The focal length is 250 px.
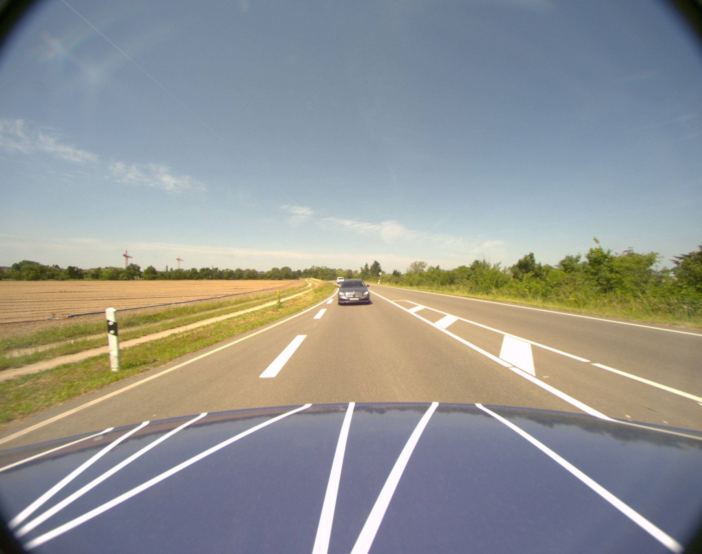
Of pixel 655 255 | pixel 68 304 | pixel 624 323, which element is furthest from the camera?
pixel 655 255

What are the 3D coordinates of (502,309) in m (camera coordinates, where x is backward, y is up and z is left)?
(-11.46, -1.40, -6.99)

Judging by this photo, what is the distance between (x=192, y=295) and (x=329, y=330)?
2384 centimetres

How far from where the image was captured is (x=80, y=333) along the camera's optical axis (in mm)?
8197

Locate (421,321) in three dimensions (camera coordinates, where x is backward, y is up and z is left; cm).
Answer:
(-902, -153, -253)

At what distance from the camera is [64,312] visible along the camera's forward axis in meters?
14.3

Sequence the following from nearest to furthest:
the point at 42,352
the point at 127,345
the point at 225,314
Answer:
the point at 42,352, the point at 127,345, the point at 225,314

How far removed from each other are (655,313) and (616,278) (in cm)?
1508

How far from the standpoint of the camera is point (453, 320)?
916 cm

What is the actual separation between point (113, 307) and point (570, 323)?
2443 centimetres

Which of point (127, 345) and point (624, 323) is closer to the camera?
point (127, 345)

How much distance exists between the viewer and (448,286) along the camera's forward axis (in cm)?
2868

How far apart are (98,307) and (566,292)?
29355 mm

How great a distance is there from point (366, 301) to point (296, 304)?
4.94m

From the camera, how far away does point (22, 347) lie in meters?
6.81

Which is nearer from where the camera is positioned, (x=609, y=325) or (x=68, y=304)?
(x=609, y=325)

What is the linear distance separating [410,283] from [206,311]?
33.7m

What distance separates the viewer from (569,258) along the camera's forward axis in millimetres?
25882

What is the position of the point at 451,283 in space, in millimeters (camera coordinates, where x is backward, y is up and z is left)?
(-29882, -395, -11997)

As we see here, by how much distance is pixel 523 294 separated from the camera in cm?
1698

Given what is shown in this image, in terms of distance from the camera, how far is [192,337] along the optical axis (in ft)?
25.0

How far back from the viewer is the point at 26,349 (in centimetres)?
684
